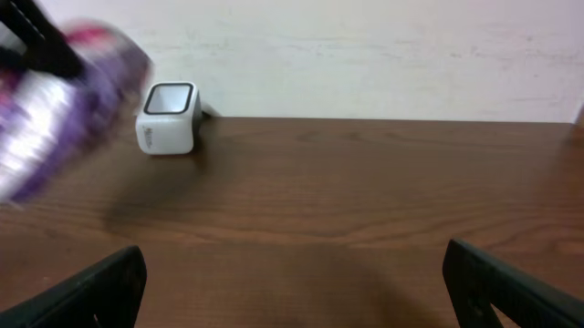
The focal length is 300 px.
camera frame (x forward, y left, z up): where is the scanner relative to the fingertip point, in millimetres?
(359, 189, 101)
